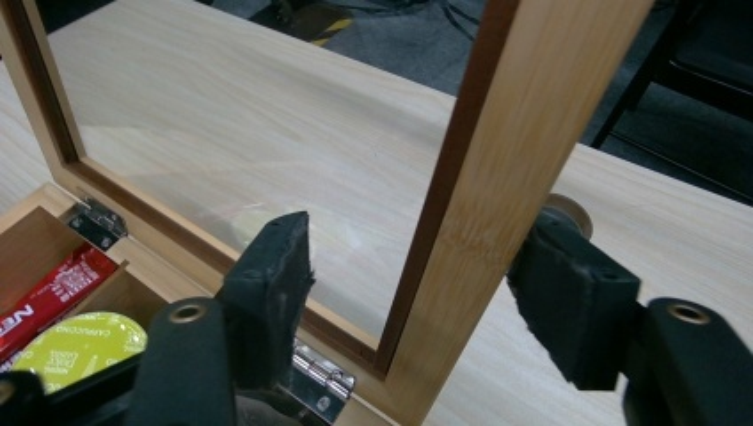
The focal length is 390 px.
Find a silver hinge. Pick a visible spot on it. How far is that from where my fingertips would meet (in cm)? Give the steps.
Where the fingertips would meet: pixel (406, 235), depth ~ 11.2 cm
Silver hinge: pixel (322, 384), depth ~ 15.0 cm
Ahead = object depth - fingertip depth = 15.0 - 11.2 = 3.8 cm
Right of the fingertips ~ -3.0 cm
Down from the fingertips ~ 6.1 cm
Straight-line distance = sqrt(ahead**2 + right**2 + down**2) = sqrt(3.8**2 + (-3.0)**2 + 6.1**2) = 7.8 cm
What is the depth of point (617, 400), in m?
0.211
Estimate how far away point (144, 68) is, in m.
0.387
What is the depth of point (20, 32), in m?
0.158
